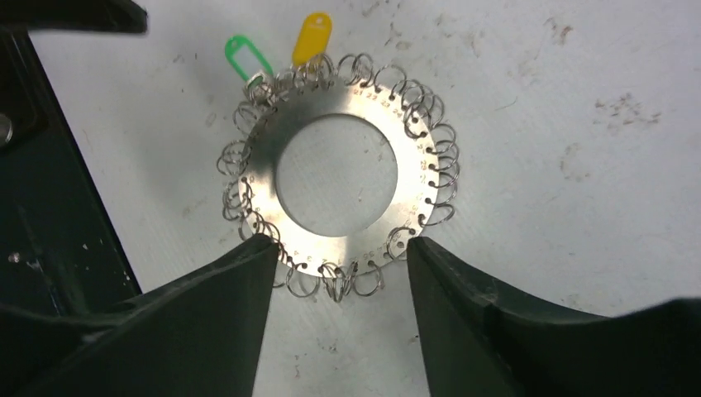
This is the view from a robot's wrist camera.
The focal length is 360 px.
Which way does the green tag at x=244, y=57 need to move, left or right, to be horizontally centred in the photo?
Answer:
Right
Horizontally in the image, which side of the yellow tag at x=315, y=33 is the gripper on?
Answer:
Right
